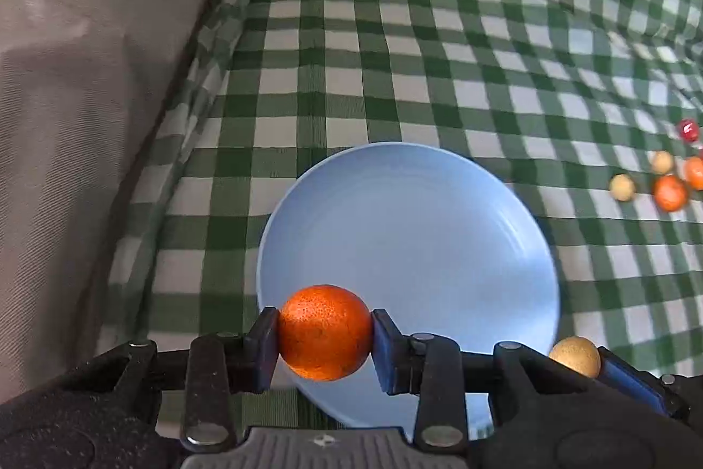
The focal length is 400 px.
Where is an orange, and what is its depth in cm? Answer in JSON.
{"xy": [325, 324], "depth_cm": 12.5}
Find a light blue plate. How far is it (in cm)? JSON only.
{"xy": [411, 227], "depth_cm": 27.1}
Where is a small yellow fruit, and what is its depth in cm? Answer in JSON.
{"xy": [578, 353], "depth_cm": 15.0}
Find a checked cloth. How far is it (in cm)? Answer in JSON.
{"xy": [536, 21], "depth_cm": 40.2}
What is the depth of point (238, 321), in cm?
23.8
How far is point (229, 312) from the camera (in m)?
0.240
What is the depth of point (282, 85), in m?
0.333
